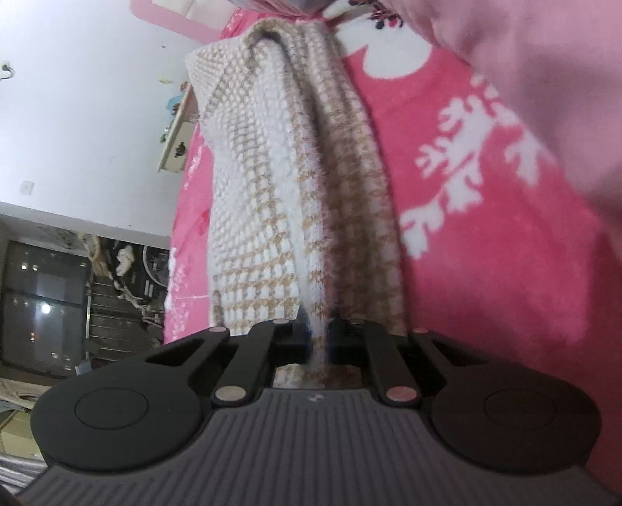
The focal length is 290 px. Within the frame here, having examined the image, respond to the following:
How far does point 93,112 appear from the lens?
1.312m

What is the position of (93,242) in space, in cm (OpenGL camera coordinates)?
(-151.2, -2.1, -158.9)

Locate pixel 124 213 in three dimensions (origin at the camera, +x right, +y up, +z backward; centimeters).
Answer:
(-113.4, 16.0, -147.7)

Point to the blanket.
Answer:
(467, 273)

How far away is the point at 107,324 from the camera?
251.6cm

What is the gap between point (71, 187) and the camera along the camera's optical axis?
127.0cm

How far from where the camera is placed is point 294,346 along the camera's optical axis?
8.6cm

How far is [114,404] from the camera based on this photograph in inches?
1.75

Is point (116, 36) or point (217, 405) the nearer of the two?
point (217, 405)

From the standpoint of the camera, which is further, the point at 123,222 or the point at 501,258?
the point at 123,222

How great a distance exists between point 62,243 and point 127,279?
142.6cm

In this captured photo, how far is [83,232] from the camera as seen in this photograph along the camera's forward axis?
1.469 meters

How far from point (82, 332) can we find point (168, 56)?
2915 millimetres

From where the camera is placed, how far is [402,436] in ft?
0.145

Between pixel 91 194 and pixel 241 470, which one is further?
pixel 91 194

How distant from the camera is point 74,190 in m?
1.283

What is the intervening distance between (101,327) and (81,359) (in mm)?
473

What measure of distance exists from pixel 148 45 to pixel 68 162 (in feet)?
2.804
